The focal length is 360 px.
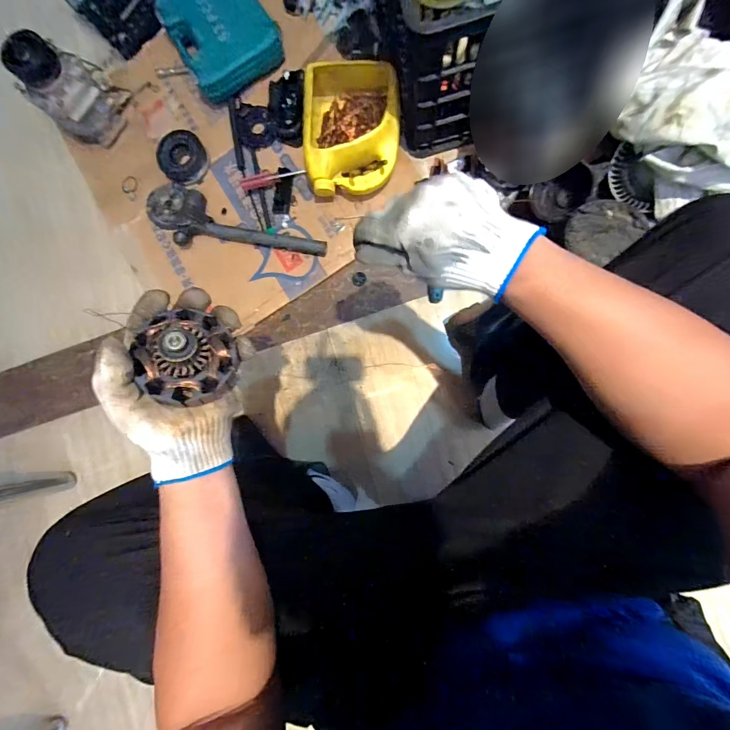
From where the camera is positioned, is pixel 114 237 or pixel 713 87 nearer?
pixel 713 87

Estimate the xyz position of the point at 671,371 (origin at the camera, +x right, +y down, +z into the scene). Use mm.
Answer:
(215, 4, 255)

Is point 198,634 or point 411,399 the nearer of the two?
point 198,634

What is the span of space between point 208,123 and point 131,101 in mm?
220

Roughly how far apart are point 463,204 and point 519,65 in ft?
1.467

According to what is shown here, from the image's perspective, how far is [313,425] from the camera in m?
0.756

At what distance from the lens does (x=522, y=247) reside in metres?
0.274

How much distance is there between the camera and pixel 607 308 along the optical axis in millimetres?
269

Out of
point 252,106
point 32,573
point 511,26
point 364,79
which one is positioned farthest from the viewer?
point 252,106

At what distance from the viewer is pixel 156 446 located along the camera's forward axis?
11.47 inches

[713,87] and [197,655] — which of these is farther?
[713,87]

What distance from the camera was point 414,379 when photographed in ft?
2.424

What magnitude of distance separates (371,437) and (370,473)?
73 millimetres

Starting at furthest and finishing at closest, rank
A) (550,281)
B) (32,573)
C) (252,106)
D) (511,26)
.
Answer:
(252,106)
(511,26)
(32,573)
(550,281)

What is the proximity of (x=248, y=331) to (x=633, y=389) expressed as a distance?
68.2 cm

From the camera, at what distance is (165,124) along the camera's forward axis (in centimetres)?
83.3

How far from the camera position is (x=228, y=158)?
81.0cm

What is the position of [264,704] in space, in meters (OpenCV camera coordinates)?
(-0.081, 0.275, 0.294)

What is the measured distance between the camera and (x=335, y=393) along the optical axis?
76.4 centimetres

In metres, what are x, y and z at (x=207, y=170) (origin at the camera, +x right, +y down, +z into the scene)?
(-0.356, -0.441, 0.821)

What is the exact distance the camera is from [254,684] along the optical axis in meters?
0.296

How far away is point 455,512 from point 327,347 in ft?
1.530

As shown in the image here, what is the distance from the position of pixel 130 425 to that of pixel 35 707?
102.4cm
